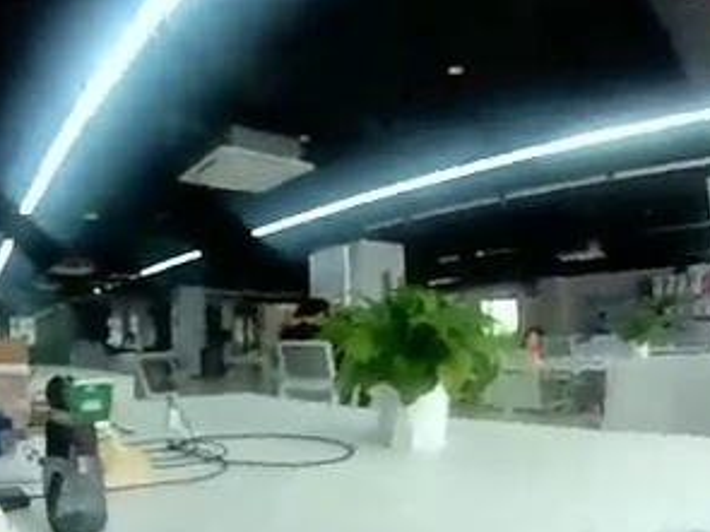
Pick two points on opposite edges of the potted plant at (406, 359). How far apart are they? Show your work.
Real size ≈ 26.3 cm
Edge pixels: (370, 396), (467, 299)
Apparent size = √((467 - 370)² + (396 - 299)²) = 137 px
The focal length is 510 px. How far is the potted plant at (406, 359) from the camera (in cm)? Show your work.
Distance from the camera = focal length · real size / apparent size = 510 · 26.3 / 137 = 97.9 cm
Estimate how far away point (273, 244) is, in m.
5.848
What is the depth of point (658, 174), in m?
3.864
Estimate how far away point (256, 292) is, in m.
5.722
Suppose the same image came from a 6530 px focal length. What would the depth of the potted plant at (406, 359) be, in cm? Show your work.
Distance from the camera = focal length · real size / apparent size = 6530 · 26.3 / 137 = 1253.6 cm
